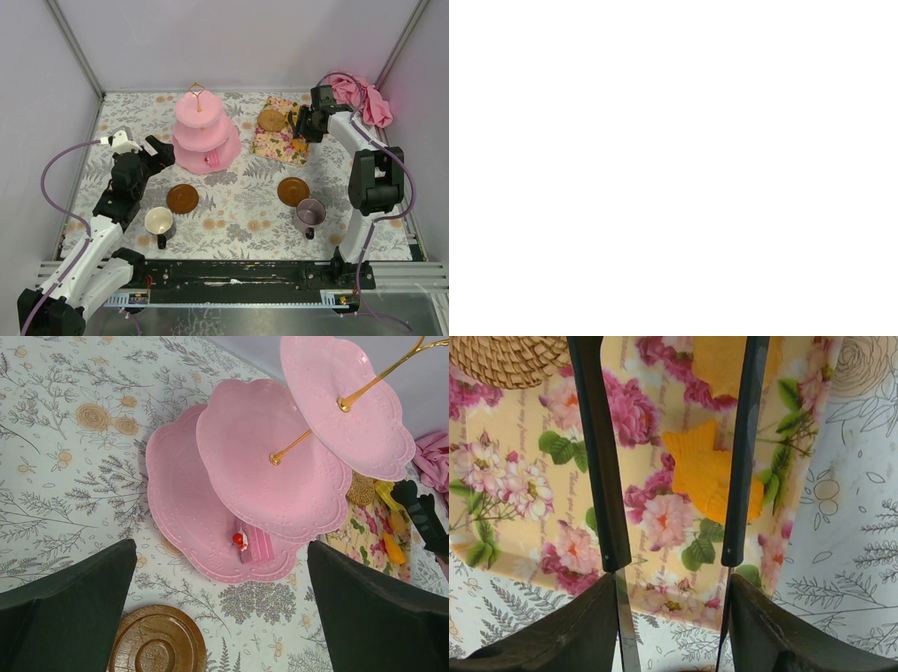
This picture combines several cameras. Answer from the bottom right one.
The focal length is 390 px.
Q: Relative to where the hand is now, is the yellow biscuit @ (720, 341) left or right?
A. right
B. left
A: A
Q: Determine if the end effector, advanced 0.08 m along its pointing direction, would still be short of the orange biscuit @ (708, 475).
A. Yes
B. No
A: B
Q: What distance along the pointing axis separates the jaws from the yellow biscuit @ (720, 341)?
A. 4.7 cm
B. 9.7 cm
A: B
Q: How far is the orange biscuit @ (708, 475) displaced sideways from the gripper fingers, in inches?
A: 0.7 in to the right.
